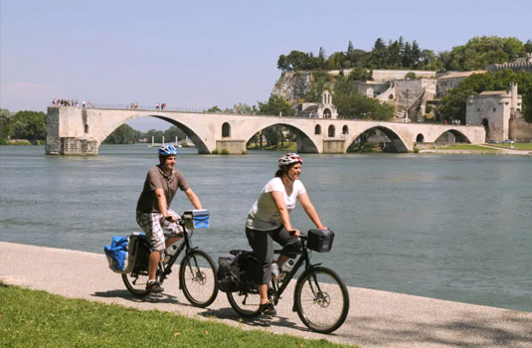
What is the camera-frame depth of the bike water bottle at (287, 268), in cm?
674.6
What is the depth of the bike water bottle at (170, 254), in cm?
750.0
